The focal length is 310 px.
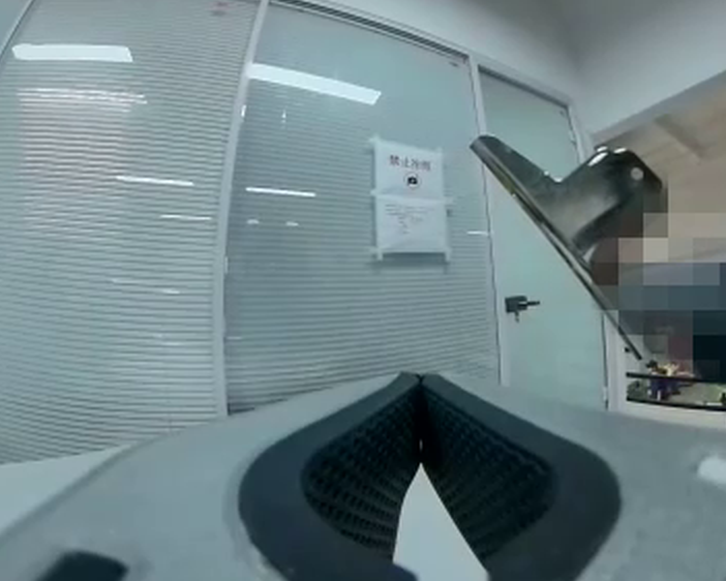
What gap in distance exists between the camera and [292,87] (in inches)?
42.10

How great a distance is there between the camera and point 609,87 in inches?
58.77

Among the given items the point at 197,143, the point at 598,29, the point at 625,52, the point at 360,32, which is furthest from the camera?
the point at 598,29

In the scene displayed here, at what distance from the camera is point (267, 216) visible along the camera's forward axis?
1.05 m

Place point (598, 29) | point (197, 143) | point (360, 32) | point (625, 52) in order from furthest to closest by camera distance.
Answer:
point (598, 29)
point (625, 52)
point (360, 32)
point (197, 143)

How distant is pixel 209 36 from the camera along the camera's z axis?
3.125ft

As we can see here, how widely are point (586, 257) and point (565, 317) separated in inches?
68.13

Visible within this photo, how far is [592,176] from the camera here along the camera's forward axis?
0.497ft

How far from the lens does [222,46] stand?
0.97 metres

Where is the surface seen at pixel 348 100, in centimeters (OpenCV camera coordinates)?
(-8.3, -77.4, 114.3)

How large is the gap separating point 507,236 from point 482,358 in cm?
60.5

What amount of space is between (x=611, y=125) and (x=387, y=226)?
1.87 metres

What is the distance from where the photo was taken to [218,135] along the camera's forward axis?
3.224 ft

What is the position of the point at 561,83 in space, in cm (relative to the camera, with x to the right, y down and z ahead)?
(142.7, -148.6, 165.8)

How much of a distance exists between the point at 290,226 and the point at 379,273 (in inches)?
14.40

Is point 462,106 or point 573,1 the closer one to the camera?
point 462,106

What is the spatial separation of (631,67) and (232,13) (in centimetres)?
246.8

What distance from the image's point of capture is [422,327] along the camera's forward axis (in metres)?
1.23

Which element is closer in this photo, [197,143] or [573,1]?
[197,143]

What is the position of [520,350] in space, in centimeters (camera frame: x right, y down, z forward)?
(75.4, 31.9, 142.5)

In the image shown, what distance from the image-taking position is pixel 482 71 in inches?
55.67

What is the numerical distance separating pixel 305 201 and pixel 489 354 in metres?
1.01

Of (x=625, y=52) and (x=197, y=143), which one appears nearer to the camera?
(x=197, y=143)
